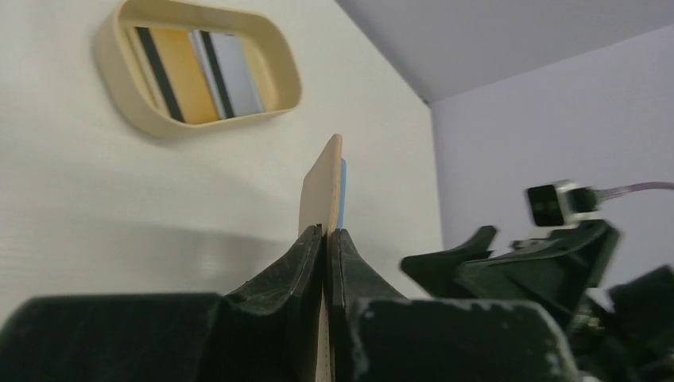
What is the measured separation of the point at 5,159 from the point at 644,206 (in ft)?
2.785

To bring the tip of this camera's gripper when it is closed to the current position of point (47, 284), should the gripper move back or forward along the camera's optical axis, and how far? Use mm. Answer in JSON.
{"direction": "forward", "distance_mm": 55}

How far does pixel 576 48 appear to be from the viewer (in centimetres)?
70.9

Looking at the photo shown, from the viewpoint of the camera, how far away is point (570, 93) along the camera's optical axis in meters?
0.728

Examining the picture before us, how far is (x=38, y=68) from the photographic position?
22.1 cm

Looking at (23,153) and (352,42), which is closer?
(23,153)

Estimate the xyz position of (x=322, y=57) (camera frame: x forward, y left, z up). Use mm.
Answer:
(511, 29, 204)

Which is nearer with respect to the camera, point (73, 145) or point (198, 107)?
point (73, 145)

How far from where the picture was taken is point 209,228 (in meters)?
0.303

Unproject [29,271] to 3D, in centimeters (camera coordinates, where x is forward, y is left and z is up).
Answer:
(20.0, 18.3, -4.5)

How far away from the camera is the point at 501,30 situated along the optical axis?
66.9 centimetres

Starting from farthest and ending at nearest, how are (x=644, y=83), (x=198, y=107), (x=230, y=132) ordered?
(x=644, y=83)
(x=230, y=132)
(x=198, y=107)

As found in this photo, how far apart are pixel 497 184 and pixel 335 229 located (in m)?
0.729

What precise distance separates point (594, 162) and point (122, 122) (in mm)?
782

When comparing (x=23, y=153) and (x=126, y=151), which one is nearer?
(x=23, y=153)

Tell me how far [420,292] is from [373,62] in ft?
1.453

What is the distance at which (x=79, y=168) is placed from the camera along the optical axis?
230mm

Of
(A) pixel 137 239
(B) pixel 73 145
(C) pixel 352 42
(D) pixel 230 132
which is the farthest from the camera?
(C) pixel 352 42

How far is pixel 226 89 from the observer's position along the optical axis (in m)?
0.333

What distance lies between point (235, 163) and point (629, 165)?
27.93 inches

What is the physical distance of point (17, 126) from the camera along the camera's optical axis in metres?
0.208

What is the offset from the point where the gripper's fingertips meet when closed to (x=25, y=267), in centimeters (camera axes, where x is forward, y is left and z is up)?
(4.9, 17.9, -2.5)

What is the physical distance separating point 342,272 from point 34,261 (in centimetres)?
21.4

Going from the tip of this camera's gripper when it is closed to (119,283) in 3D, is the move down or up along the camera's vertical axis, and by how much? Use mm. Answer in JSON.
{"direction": "down", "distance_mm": 45}

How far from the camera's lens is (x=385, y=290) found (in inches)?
3.19

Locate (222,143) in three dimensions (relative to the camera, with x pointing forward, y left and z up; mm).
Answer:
(331, 115, 49)

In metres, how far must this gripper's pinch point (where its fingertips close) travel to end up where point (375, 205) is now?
0.415
